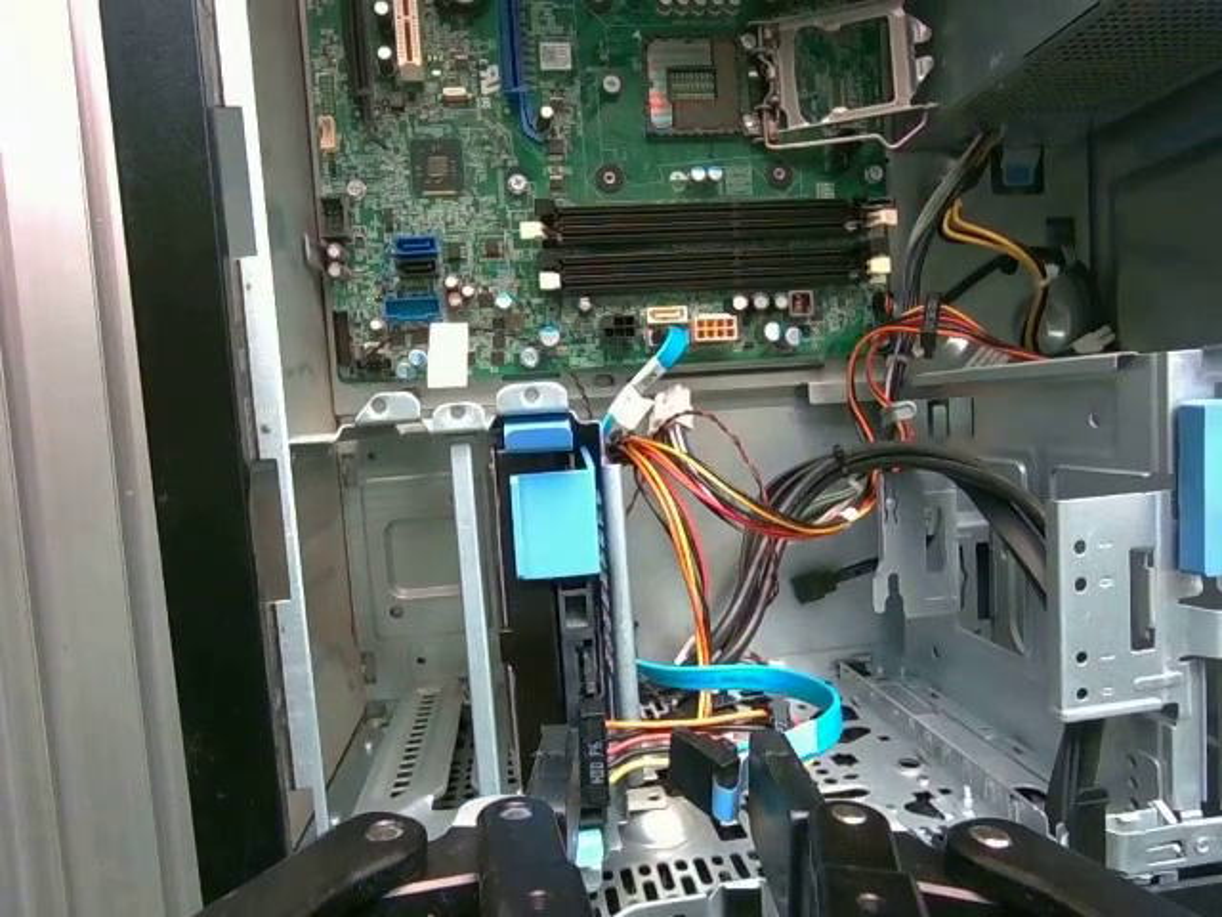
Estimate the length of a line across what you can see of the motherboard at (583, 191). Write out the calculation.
Real size ~ 24.0 cm
Edges: (319, 191), (884, 191)
Apparent size = 884 - 319 = 565 px
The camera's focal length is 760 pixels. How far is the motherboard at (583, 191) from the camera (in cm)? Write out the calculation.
Distance from the camera = focal length * real size / apparent size = 760 * 24.0 / 565 = 32.3 cm
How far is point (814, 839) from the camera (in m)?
0.104
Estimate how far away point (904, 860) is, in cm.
10.6
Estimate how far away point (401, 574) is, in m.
0.333
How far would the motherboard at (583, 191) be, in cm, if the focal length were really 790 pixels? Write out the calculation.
Distance from the camera = focal length * real size / apparent size = 790 * 24.0 / 565 = 33.6 cm
